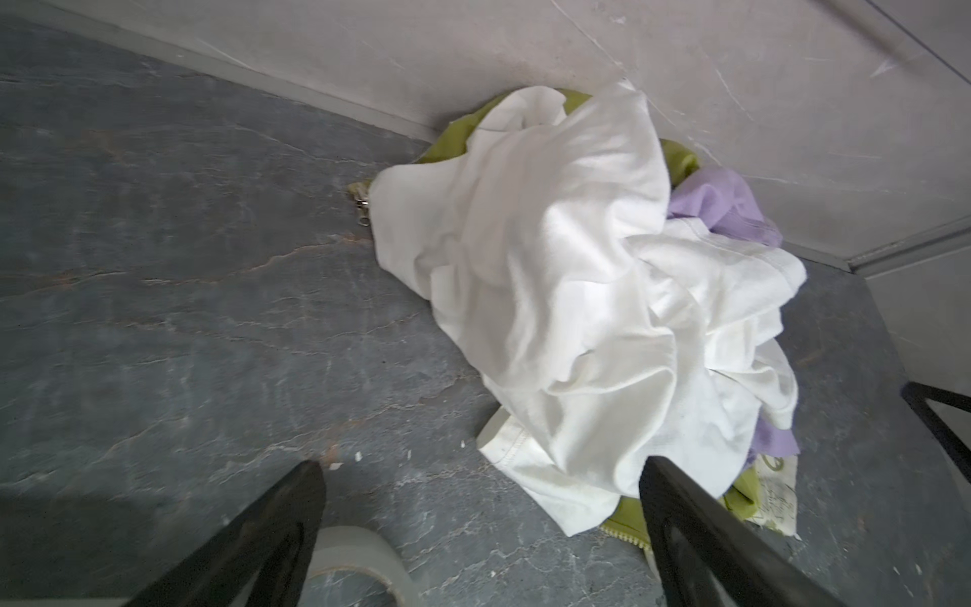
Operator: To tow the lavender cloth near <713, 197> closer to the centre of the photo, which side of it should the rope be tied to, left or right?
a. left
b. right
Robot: a. left
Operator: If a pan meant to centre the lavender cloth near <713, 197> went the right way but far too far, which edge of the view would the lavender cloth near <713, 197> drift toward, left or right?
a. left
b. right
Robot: a. left
